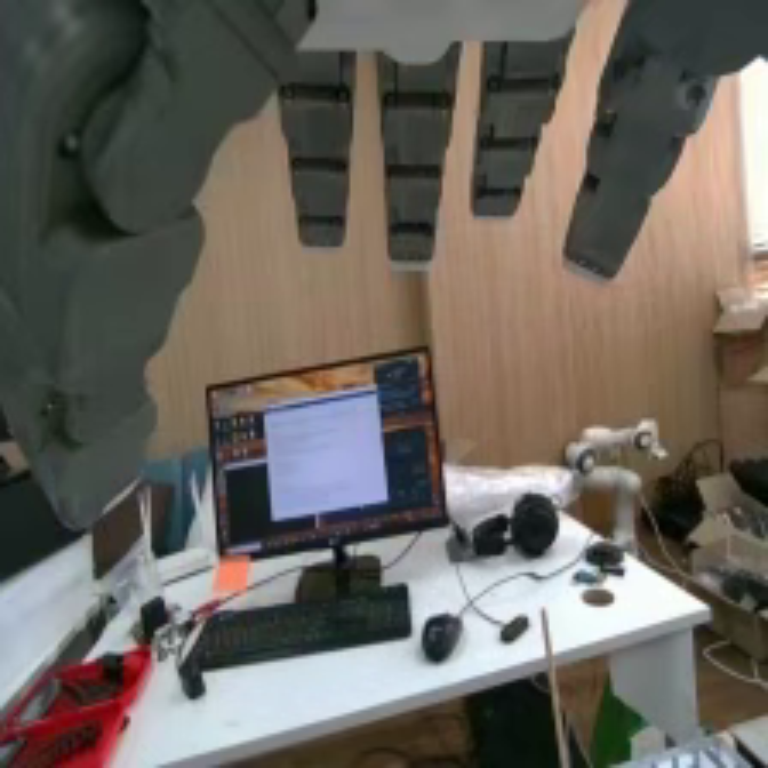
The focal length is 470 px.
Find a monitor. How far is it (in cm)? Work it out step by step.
Location: (337, 454)
Opposite edges: (212, 472), (436, 440)
Size in pixels = √((436 - 212)² + (472 - 440)²) = 226 px
True size ≈ 51.7 cm
Distance = focal length × true size / size in pixels = 470 × 51.7 / 226 = 107.5 cm
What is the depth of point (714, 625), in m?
1.970
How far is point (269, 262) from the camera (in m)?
2.601
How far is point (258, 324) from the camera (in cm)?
259.6
